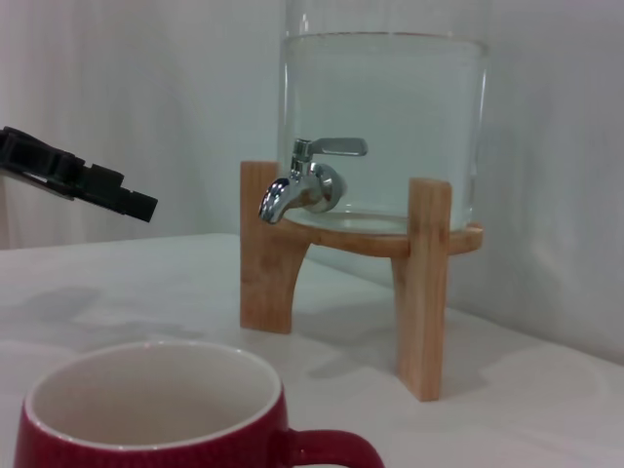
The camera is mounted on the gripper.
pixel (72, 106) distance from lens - 106cm
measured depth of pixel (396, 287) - 42cm
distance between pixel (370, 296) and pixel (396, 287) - 23cm
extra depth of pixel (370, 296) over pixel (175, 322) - 10cm
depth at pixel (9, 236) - 139cm
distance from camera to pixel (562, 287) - 51cm
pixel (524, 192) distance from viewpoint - 52cm
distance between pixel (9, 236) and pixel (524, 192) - 125cm
